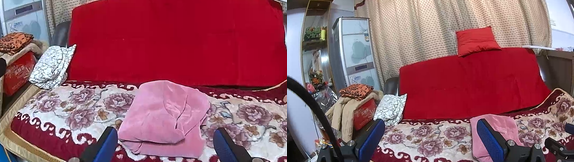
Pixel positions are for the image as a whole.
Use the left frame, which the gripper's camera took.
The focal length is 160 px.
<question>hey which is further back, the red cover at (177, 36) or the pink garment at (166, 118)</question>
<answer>The red cover.</answer>
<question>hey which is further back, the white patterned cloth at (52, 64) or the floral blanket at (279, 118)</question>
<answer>The white patterned cloth.</answer>
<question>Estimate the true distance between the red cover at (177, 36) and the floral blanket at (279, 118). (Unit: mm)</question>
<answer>Approx. 613 millimeters.</answer>
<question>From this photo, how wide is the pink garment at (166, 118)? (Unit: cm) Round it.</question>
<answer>Approx. 21 centimeters.</answer>
